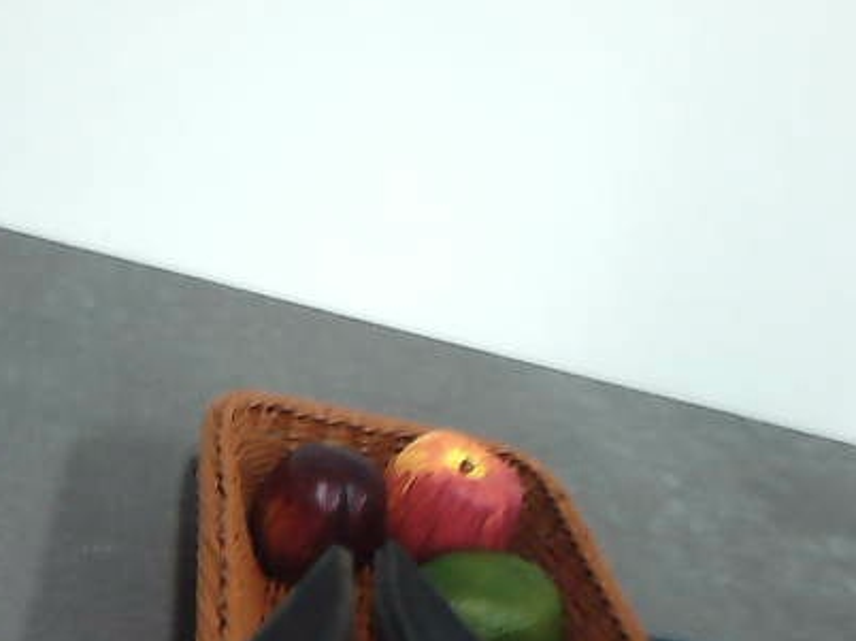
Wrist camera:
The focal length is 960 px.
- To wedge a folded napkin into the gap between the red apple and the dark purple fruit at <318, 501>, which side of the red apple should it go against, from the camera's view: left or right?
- left
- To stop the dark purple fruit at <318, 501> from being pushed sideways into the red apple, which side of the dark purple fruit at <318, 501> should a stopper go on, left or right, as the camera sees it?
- right
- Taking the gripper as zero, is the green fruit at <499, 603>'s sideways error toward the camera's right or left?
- right
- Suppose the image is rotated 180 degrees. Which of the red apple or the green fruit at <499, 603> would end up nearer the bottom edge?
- the red apple
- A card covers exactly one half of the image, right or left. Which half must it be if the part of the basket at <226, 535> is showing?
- right
